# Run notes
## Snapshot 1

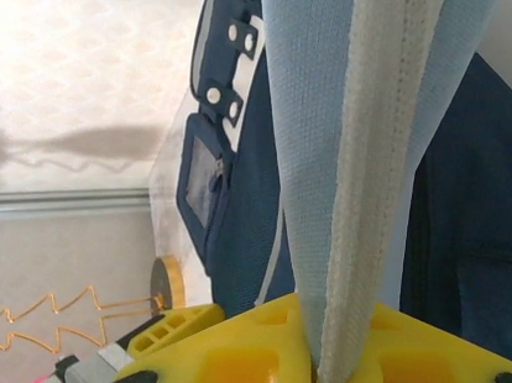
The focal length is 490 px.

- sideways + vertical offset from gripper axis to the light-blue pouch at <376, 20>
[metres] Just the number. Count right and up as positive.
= 0.005, 0.060
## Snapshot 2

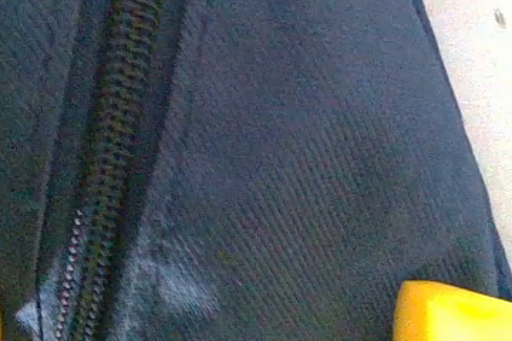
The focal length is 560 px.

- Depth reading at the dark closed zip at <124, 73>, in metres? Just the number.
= 0.090
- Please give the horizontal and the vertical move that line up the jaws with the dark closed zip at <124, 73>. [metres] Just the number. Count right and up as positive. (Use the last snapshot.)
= -0.012, 0.037
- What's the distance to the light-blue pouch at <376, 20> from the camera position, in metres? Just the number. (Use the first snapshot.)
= 0.055
